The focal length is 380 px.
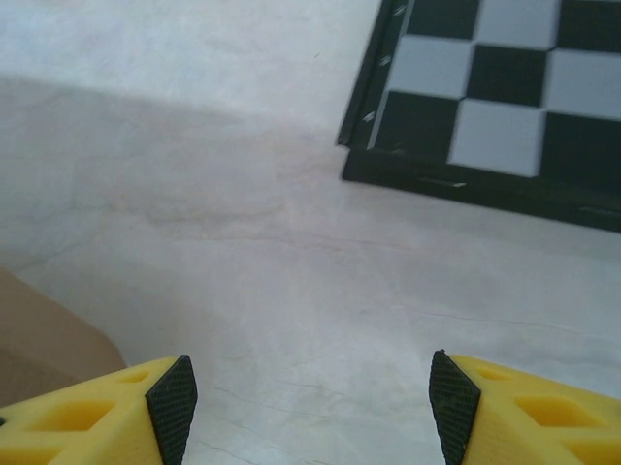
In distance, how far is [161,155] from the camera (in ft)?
0.889

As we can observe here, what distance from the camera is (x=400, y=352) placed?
198 millimetres

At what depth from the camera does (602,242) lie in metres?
0.201

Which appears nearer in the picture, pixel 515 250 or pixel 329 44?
pixel 515 250

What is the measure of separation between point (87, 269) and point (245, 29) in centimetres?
21.7

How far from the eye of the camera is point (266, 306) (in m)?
0.219

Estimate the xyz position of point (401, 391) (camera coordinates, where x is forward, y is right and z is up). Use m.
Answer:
(0.191, 0.048, -0.080)

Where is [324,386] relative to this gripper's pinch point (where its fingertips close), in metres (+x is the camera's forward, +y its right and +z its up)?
(0.105, 0.008, -0.044)

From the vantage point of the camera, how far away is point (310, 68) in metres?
0.278

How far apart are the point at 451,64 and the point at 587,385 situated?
17.7 cm

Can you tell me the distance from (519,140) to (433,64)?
65mm

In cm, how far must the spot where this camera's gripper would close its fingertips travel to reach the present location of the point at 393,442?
12.0

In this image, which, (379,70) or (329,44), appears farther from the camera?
(329,44)

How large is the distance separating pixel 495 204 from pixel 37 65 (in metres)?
0.384

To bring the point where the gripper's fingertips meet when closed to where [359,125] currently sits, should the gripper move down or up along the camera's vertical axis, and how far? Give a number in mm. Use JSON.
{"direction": "up", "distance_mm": 93}

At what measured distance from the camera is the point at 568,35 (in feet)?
0.668

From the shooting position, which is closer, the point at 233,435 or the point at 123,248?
the point at 233,435

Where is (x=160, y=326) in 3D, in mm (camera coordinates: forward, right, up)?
(224, -86, -55)

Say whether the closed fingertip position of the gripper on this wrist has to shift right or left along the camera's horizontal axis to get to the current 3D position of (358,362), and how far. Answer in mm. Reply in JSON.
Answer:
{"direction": "right", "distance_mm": 26}

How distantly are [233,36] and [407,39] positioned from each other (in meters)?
0.150

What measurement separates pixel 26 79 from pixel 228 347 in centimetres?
30.0

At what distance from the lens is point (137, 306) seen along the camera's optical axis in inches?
9.12

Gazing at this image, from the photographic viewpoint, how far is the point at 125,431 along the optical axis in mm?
62

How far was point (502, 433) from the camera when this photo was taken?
61 millimetres

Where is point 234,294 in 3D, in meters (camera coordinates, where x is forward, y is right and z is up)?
(0.224, -0.042, -0.035)

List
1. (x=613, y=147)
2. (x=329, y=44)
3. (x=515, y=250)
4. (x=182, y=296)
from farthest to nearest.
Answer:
(x=329, y=44), (x=182, y=296), (x=515, y=250), (x=613, y=147)

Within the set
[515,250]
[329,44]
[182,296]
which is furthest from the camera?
[329,44]
